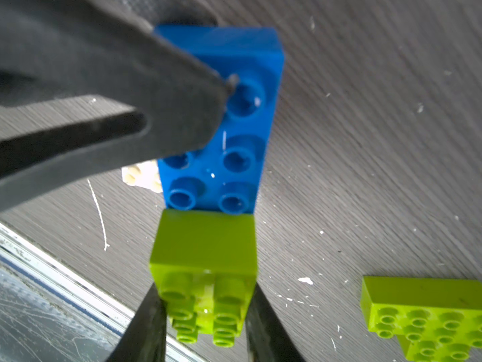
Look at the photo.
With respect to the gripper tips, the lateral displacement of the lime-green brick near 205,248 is 0.3 inches left.
